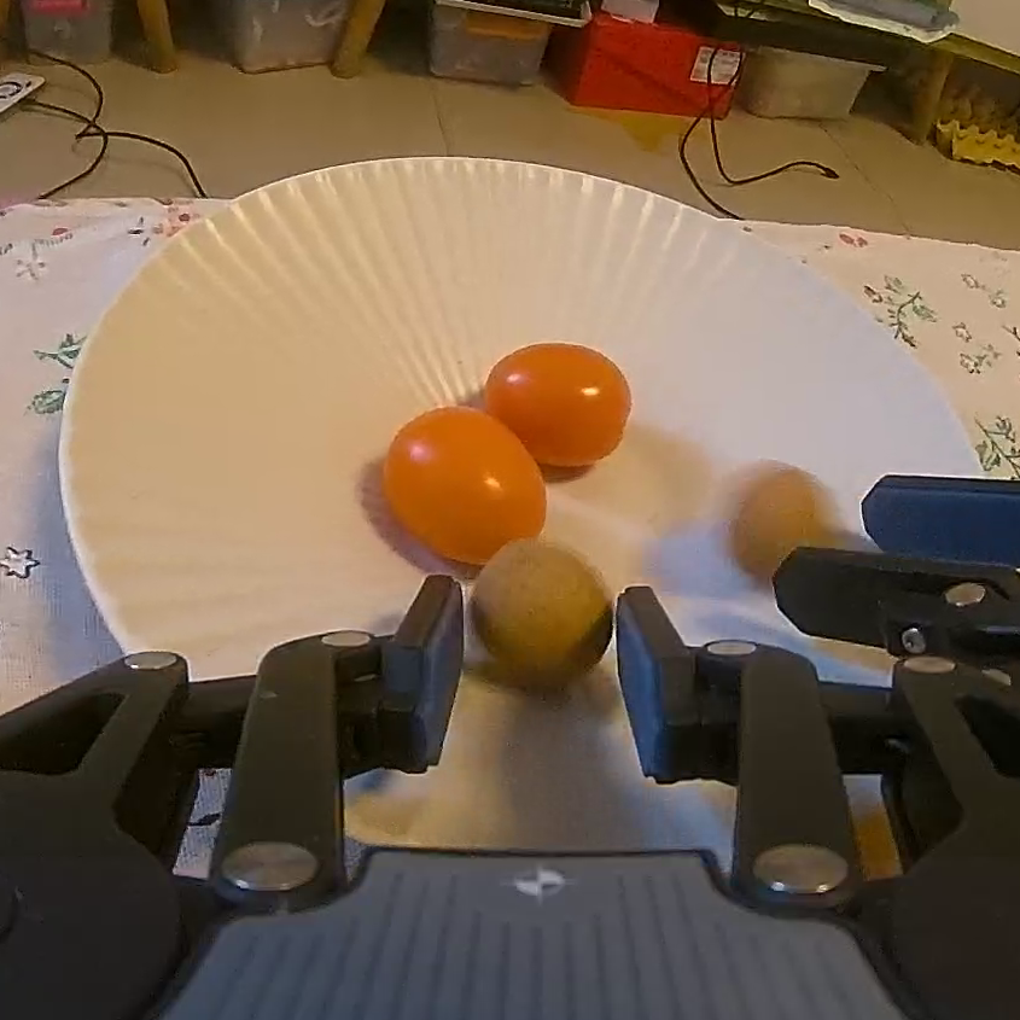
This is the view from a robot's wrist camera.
Operator: Please work out how wide the small round tan-brown fruit at column 541, row 610 is. Give it in millimetres.
Robot: 23 millimeters.
Operator: For the small round tan-brown fruit at column 541, row 610 and the white plate at column 239, row 397, which is farther from the camera?
Robot: The white plate.
